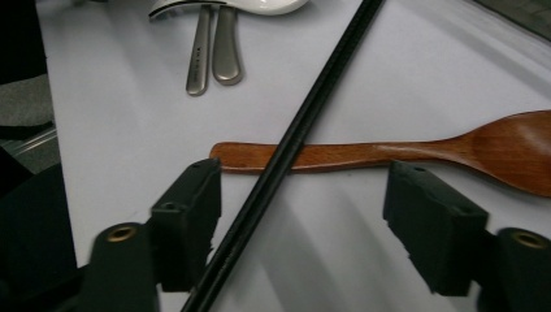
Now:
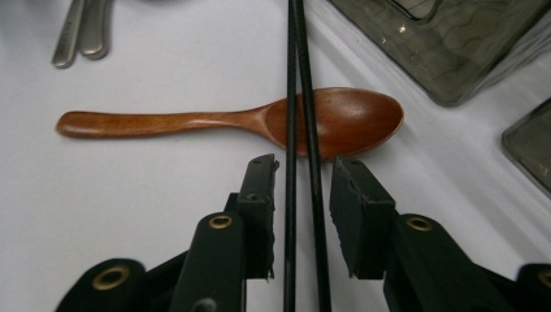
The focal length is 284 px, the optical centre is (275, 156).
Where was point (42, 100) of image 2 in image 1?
[181, 130]
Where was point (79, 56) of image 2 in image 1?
[212, 83]
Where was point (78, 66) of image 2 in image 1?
[213, 94]
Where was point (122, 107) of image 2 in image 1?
[274, 136]
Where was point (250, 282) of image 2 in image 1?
out of view
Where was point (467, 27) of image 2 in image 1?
out of view
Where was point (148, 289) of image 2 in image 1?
on the gripper
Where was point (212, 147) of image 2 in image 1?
hidden
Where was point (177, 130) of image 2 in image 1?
[356, 164]
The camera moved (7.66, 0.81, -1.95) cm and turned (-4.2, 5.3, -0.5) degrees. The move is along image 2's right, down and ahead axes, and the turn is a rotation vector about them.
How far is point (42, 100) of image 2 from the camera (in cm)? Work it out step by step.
Match in image 1: (181, 130)
Lens distortion: small
Corrected for the turn = (181, 130) rotated by (4.2, -5.3, 0.5) degrees = (150, 106)
Disparity in x = 150 - 42 = 108 px
Pixels from centre = 150 - 275 = -125 px
Depth = (focal length × move right - pixels from centre × move ahead) / disparity = (284 × 7.66 - (-125) × (-1.95)) / 108 = (2175.44 - 243.75) / 108 = 1931.69 / 108 = 17.9 cm
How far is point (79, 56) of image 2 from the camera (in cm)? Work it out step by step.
Match in image 1: (212, 83)
Lens distortion: small
Corrected for the turn = (212, 83) rotated by (4.2, -5.3, 0.5) degrees = (183, 57)
Disparity in x = 183 - 79 = 104 px
Pixels from centre = 183 - 275 = -92 px
Depth = (focal length × move right - pixels from centre × move ahead) / disparity = (284 × 7.66 - (-92) × (-1.95)) / 104 = (2175.44 - 179.4) / 104 = 1996.04 / 104 = 19.2 cm
